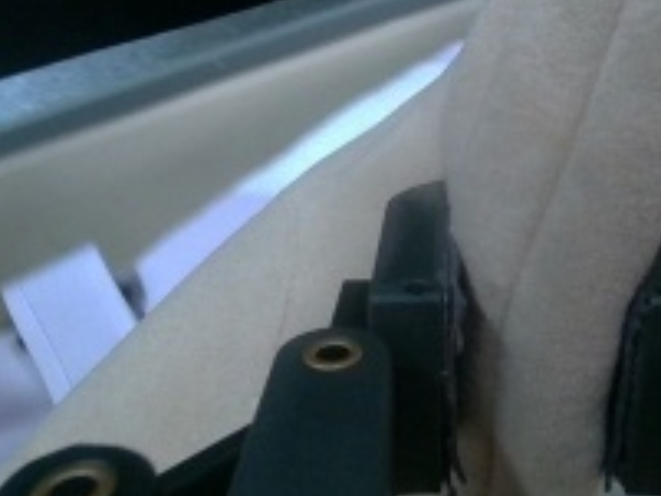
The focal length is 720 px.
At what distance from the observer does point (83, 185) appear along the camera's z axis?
0.267 m

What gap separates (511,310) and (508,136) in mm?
21

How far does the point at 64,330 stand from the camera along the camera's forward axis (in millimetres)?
201

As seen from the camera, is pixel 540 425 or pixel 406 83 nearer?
pixel 540 425

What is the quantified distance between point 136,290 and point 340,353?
0.151 m

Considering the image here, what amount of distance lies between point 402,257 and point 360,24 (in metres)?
0.201

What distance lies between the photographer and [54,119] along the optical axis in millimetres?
251

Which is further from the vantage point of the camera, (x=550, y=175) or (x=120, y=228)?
(x=120, y=228)

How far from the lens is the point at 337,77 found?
0.272 meters

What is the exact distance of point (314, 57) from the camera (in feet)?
0.874

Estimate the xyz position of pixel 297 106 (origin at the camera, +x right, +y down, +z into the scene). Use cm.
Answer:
(-1.2, -5.4, 27.6)

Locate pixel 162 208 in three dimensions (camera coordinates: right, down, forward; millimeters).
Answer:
(-62, -15, 284)

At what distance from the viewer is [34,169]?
0.843 ft

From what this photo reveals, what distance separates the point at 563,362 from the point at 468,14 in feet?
0.720

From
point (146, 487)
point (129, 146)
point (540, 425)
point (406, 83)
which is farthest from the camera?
point (129, 146)

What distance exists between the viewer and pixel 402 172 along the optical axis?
0.131m

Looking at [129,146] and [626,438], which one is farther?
[129,146]

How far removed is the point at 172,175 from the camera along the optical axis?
0.911 ft

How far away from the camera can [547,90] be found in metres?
0.079

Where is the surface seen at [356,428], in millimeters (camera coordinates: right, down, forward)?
(3, 16, 63)

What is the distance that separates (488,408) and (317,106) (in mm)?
203

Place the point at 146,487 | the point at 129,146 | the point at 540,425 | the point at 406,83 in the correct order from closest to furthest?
the point at 146,487, the point at 540,425, the point at 406,83, the point at 129,146
